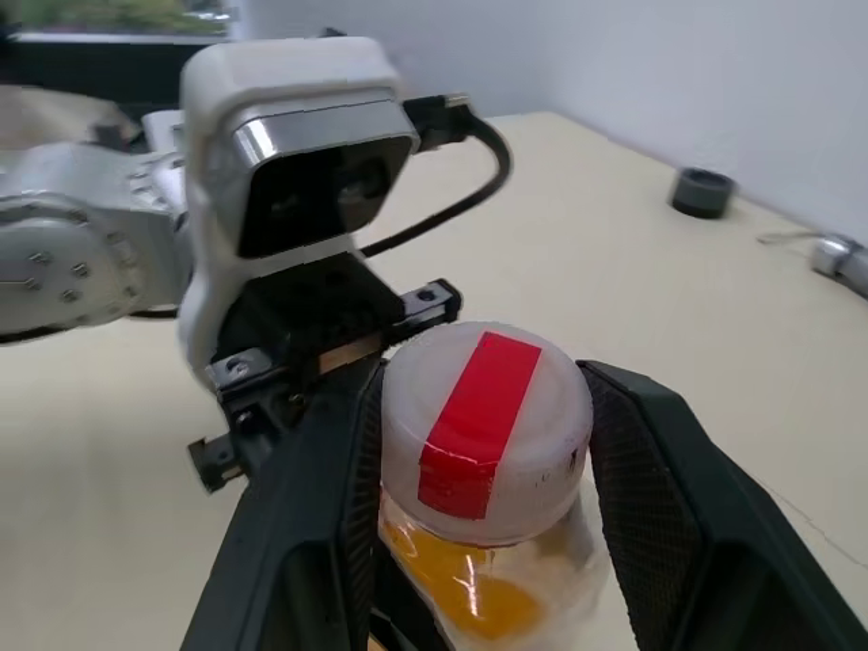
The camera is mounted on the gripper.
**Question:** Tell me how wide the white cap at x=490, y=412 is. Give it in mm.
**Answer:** 34

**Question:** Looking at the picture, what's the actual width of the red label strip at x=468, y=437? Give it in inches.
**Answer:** 0.5

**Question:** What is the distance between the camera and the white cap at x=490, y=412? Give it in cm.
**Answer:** 8.8

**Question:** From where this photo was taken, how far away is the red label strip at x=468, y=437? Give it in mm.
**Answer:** 84

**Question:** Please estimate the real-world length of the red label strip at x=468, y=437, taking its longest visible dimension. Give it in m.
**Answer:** 0.034

